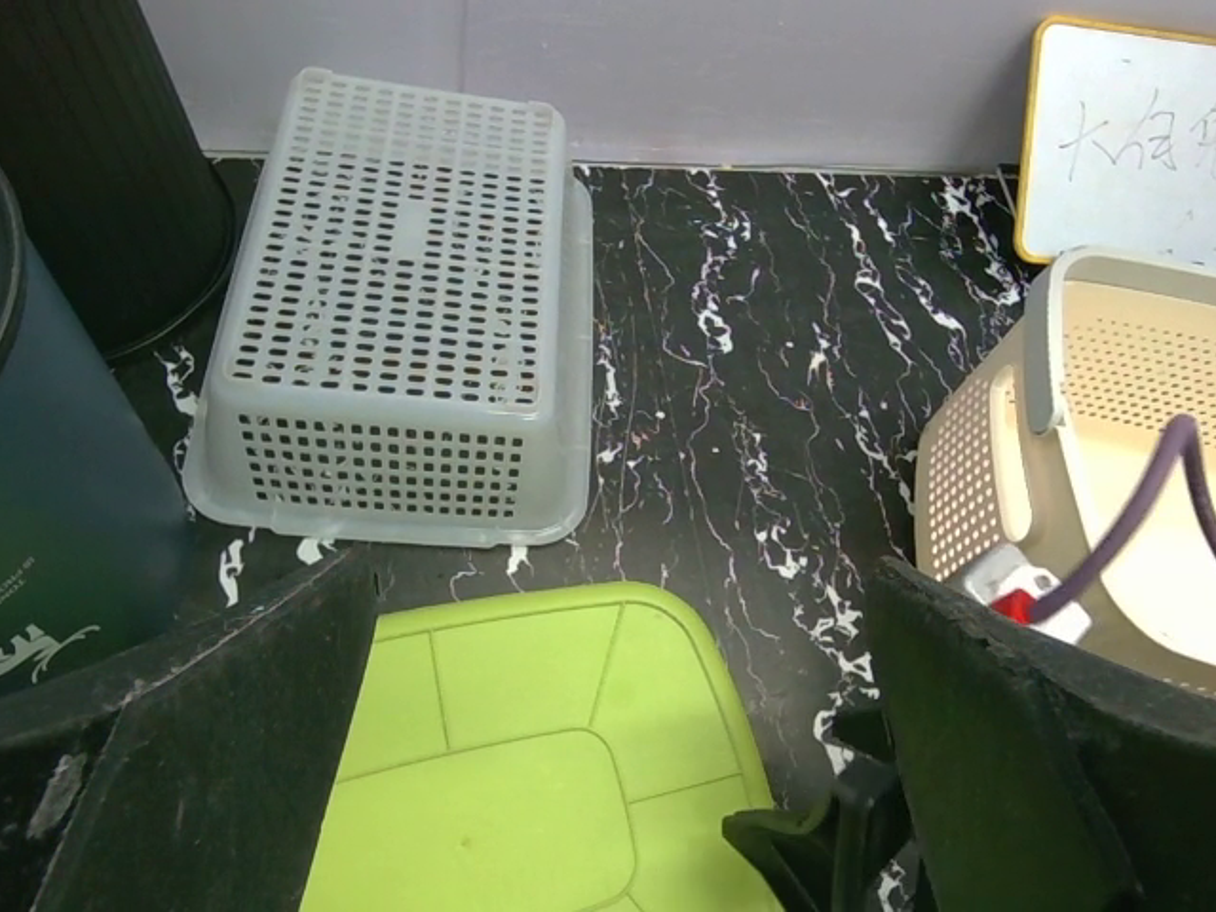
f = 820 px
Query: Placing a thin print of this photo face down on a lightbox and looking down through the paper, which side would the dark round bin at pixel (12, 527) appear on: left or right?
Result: Right
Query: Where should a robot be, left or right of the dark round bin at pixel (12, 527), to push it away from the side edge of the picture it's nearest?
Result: Left
